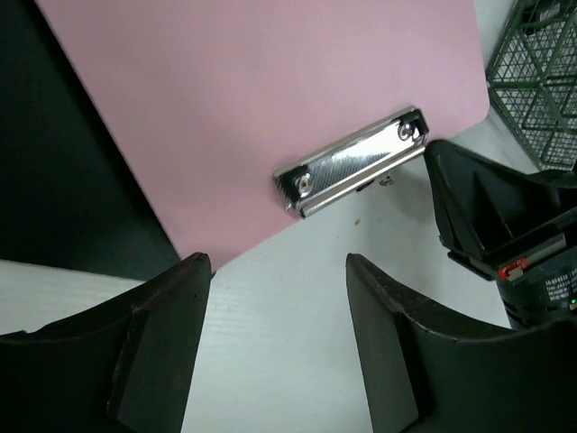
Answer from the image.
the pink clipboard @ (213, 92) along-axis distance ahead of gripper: 6.0 centimetres.
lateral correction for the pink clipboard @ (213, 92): Left: 2.8 centimetres.
